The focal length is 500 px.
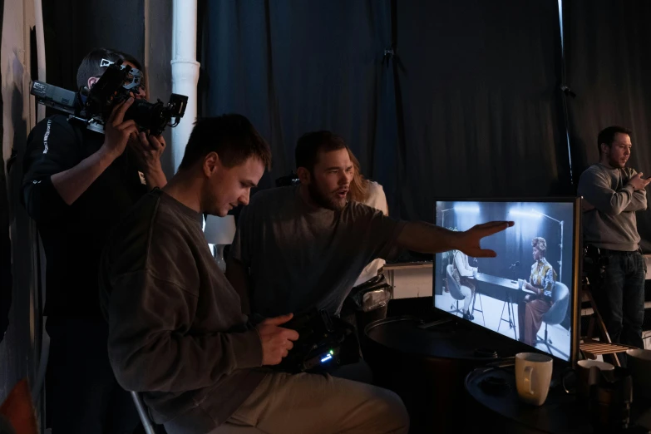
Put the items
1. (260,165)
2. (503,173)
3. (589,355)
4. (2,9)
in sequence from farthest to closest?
1. (503,173)
2. (589,355)
3. (260,165)
4. (2,9)

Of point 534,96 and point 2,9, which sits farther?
point 534,96

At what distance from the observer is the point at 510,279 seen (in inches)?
59.0

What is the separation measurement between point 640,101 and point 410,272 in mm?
2417

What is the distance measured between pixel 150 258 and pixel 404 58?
256cm

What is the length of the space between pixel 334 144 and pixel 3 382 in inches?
49.1

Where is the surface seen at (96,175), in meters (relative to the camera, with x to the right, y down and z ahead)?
(-0.64, -0.12, 1.40)

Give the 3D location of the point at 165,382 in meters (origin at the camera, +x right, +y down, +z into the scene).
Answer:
(-0.32, 0.33, 0.99)

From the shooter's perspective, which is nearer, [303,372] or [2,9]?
[2,9]

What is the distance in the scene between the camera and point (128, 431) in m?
1.65

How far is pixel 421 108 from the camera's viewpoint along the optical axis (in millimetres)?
3209

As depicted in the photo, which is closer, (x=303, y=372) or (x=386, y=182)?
(x=303, y=372)

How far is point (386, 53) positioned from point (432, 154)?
0.70 meters

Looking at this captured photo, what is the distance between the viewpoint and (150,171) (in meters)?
1.65

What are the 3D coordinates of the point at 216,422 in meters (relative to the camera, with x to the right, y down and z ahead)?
(-0.24, 0.46, 1.10)

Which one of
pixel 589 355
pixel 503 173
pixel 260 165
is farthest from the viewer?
pixel 503 173

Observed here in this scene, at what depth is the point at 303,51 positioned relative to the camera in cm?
296

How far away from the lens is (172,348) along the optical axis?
996 millimetres

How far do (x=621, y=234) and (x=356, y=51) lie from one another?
210 cm

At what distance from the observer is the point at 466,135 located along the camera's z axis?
11.0ft

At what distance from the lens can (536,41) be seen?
3555 mm

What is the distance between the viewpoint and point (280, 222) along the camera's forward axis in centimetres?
182

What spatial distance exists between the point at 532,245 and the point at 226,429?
3.11 ft
